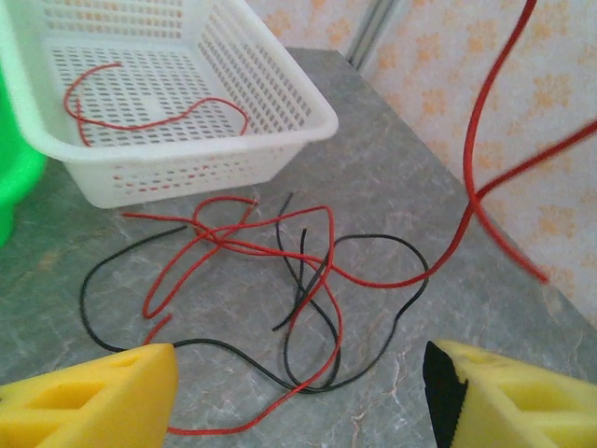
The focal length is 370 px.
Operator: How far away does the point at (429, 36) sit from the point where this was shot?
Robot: Around 64 cm.
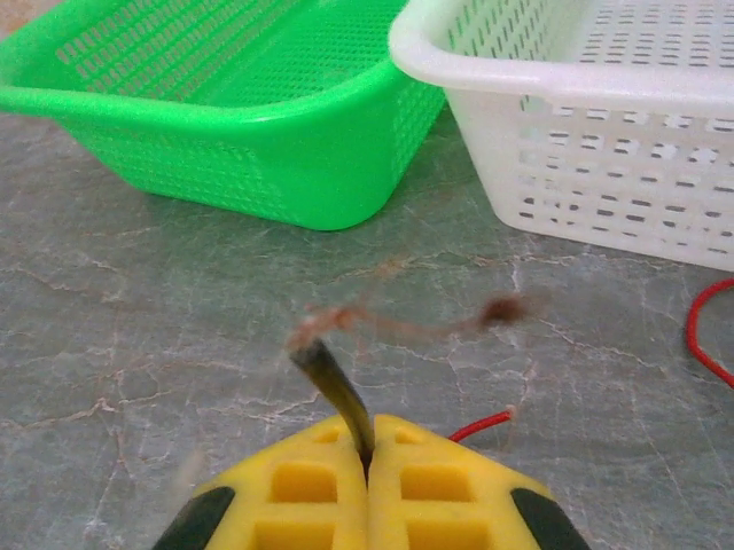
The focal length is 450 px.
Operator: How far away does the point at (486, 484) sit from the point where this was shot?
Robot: Around 6 cm.
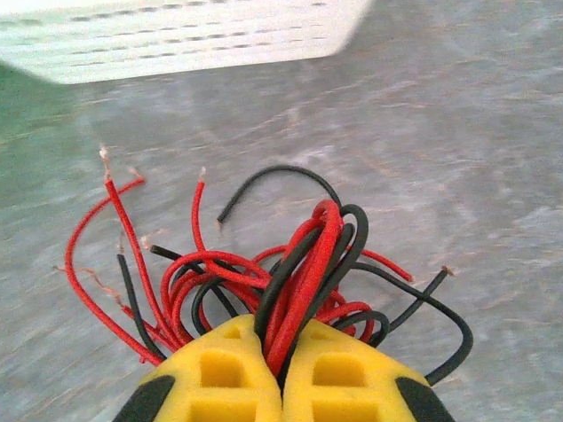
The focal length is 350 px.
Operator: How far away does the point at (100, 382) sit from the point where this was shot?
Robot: Around 19 cm.
